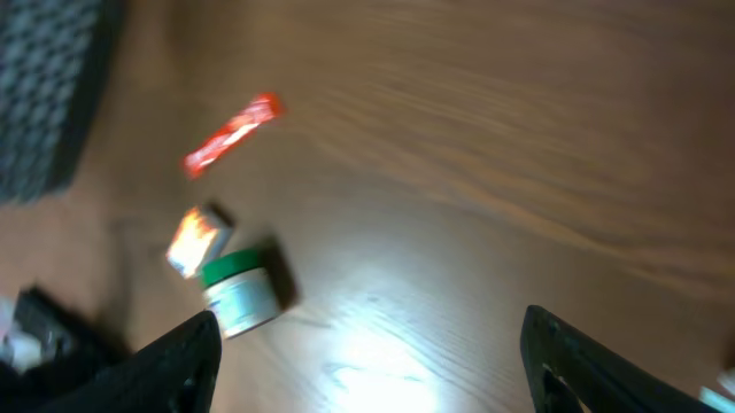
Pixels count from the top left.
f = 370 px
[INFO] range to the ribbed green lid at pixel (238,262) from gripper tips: 339 mm.
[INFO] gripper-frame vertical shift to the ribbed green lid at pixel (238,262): 153 mm down.
